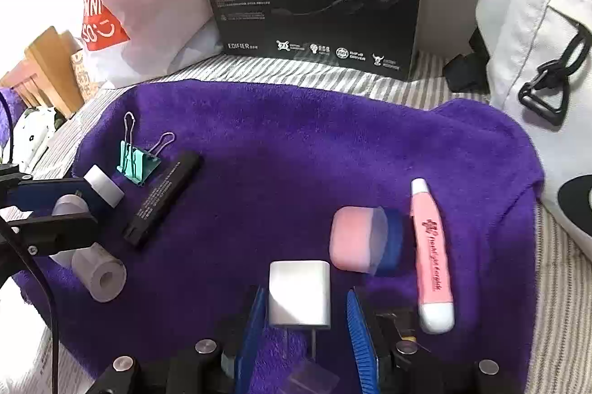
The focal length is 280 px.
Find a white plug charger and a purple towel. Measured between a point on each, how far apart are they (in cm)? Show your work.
White plug charger: pixel (299, 293), depth ≈ 11.4 cm
Purple towel: pixel (282, 151), depth ≈ 18.5 cm
Difference in the image plane ≈ 7.9 cm
Depth difference = 18.5 - 11.4 = 7.1 cm
Straight-line distance = √(difference in the image plane² + depth difference²) = √(7.9² + 7.1²) = 10.6 cm
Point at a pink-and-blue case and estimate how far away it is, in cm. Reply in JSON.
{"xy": [364, 245], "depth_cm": 12.9}
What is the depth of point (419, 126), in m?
0.153
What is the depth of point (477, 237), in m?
0.140
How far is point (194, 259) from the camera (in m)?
0.154
